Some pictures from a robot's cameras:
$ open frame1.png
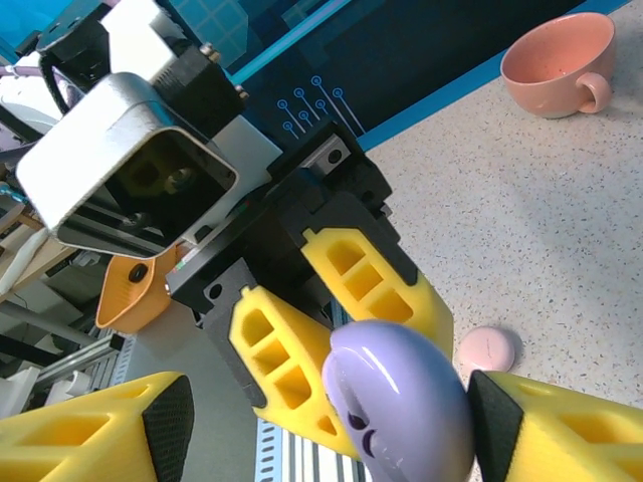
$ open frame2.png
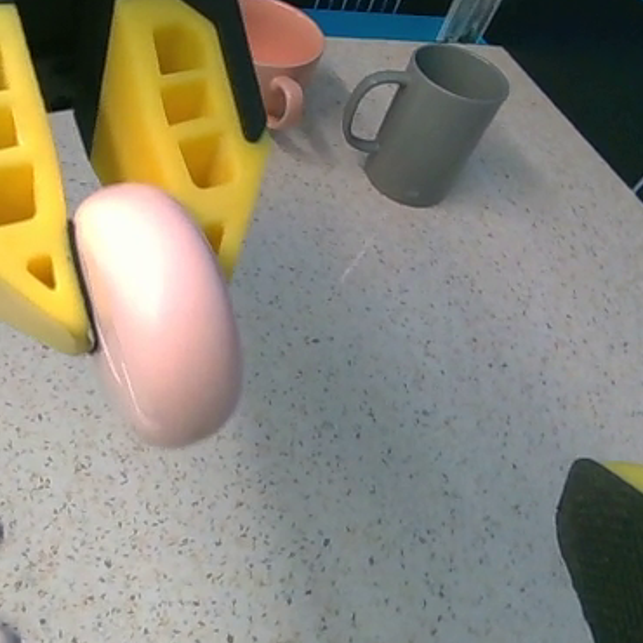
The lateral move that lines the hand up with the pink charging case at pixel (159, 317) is 1.1 cm to the left.
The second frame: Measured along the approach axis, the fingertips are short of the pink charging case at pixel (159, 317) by 2.2 cm.
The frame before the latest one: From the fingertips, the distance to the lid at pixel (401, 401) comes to 1.9 cm.
